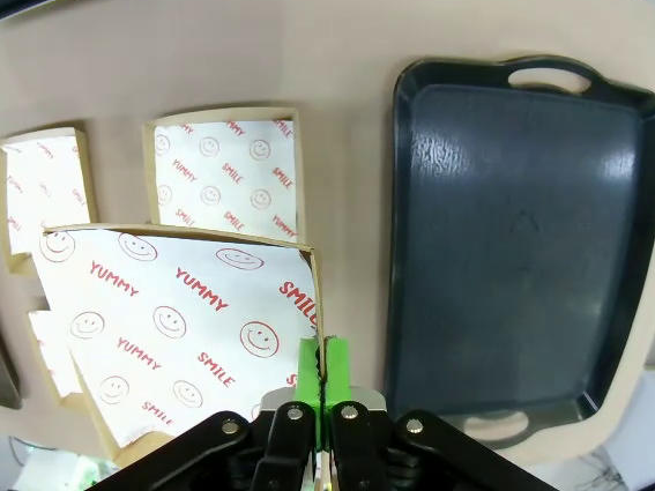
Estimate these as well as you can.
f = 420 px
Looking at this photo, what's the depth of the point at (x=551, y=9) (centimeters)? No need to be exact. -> approx. 30 centimeters
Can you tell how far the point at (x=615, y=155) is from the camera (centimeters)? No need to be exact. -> approx. 34 centimeters
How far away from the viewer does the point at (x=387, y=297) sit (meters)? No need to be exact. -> approx. 0.39 meters
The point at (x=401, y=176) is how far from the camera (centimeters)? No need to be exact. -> approx. 34 centimeters
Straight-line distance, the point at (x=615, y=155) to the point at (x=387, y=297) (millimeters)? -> approx. 270 millimeters
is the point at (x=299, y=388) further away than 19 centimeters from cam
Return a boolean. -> false
